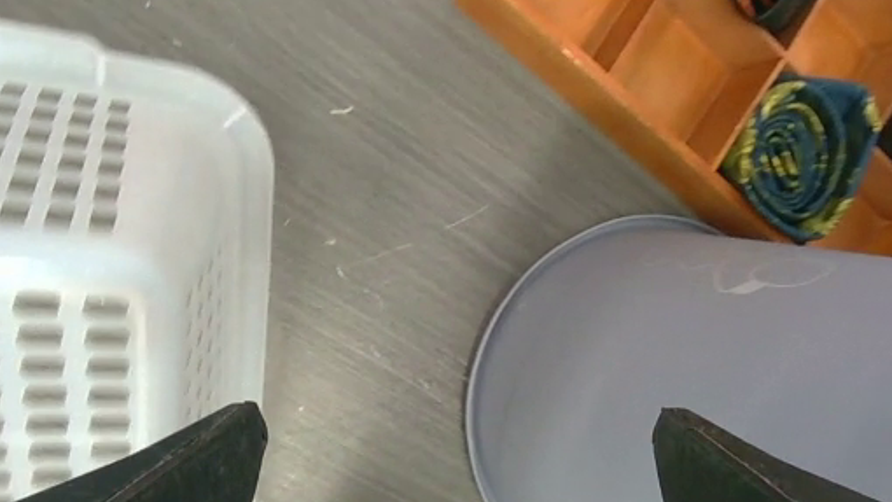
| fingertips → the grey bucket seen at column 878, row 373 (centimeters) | 13.7 |
